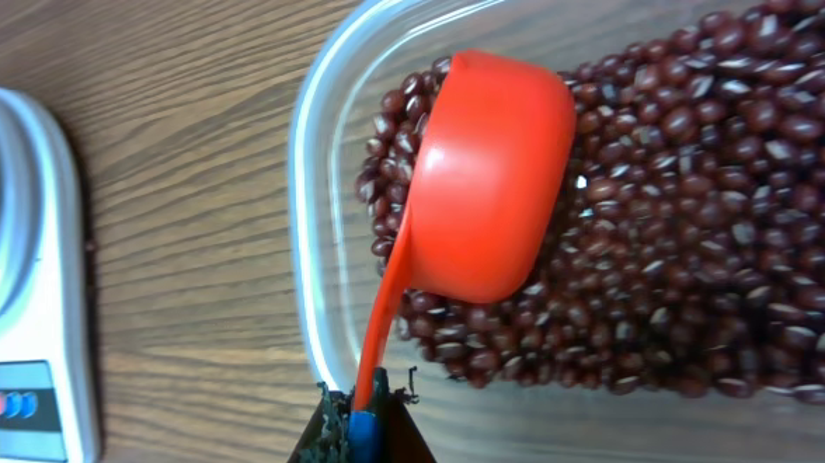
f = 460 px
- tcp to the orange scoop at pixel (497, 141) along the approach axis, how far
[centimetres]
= 3
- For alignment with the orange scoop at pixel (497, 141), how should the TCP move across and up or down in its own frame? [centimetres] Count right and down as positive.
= [3, -5]
